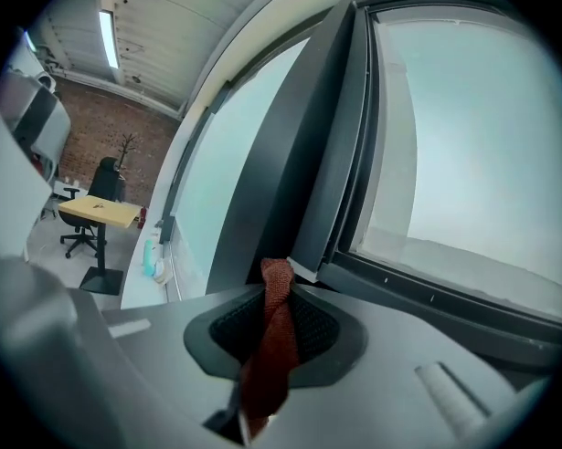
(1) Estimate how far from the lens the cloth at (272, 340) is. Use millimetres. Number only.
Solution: 82
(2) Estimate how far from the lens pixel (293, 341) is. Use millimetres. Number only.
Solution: 82
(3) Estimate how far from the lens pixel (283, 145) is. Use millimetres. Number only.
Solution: 115
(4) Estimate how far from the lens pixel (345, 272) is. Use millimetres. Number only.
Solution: 98
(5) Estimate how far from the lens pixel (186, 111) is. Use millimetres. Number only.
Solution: 2085
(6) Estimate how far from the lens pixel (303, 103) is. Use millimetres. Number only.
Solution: 108
